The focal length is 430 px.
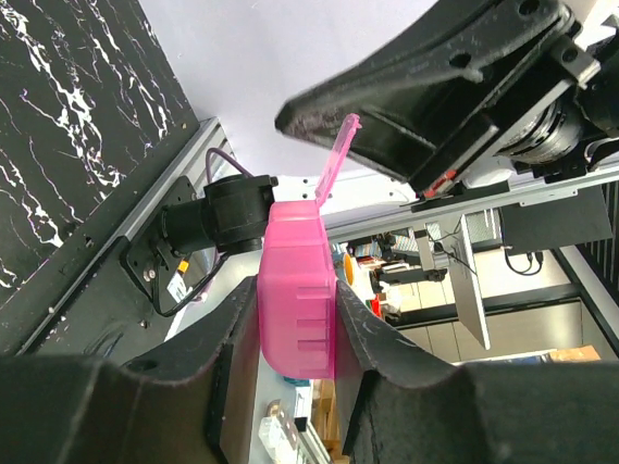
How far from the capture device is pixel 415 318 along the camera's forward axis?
5.549 metres

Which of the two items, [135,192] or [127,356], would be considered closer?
[127,356]

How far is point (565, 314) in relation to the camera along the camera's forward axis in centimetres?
465.5

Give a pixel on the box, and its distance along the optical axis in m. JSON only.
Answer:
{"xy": [298, 290], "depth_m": 0.125}

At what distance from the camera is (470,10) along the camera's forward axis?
19.1 cm

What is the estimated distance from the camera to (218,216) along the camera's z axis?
0.467m

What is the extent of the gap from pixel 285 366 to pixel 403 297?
5.778m

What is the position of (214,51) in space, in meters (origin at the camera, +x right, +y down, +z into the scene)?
(-0.158, -0.302, 0.700)

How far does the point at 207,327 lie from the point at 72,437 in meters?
0.064

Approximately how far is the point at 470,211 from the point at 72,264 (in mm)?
718

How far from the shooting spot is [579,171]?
0.269 m

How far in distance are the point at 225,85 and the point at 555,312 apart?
5.019 m

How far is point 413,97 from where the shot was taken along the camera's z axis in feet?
0.663

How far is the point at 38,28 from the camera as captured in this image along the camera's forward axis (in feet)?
1.327

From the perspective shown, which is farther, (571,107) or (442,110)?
(571,107)

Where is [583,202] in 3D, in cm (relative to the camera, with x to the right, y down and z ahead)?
(59.2, -6.4, 92.1)

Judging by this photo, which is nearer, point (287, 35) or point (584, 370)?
point (584, 370)

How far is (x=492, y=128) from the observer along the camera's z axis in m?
0.199
